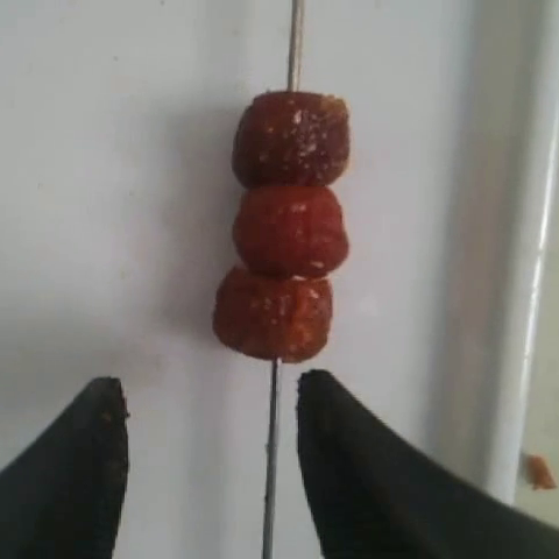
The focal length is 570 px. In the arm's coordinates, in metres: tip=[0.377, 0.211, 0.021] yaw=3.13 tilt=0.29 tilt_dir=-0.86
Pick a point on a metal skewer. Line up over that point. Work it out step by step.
Metal skewer: at (267, 515)
Where the gripper would land: (229, 363)
Offset right in the image ≈ 0.011 m
Offset up in the image ≈ -0.040 m
Image right, in the arm's axes = (cos(yaw), sin(yaw)) = (cos(3.13), sin(3.13)) = (-1.000, 0.012)
Image up, in the arm's axes = (-sin(yaw), cos(yaw)) = (-0.012, -1.000)
Move = offset right × image right + offset up × image up = 0.011 × (-1.000, 0.012) + (-0.040) × (-0.012, -1.000) = (-0.011, 0.040) m
New position = tip + move = (0.377, 0.211) + (-0.011, 0.040) = (0.366, 0.251) m
Distance to move = √((-0.011)² + 0.040²) = 0.041 m
Lined up already (within 0.02 m)? 0.041 ≥ 0.02, so no
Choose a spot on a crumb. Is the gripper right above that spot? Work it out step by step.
Crumb: at (538, 474)
Where the gripper would land: (229, 363)
Offset right in the image ≈ 0.078 m
Offset up in the image ≈ -0.022 m
Image right, in the arm's axes = (cos(yaw), sin(yaw)) = (cos(3.13), sin(3.13)) = (-1.000, 0.012)
Image up, in the arm's axes = (-sin(yaw), cos(yaw)) = (-0.012, -1.000)
Move = offset right × image right + offset up × image up = 0.078 × (-1.000, 0.012) + (-0.022) × (-0.012, -1.000) = (-0.078, 0.023) m
New position = tip + move = (0.377, 0.211) + (-0.078, 0.023) = (0.299, 0.234) m
Distance to move = √((-0.078)² + 0.023²) = 0.081 m
Lined up (within 0.02 m)? 0.081 ≥ 0.02, so no
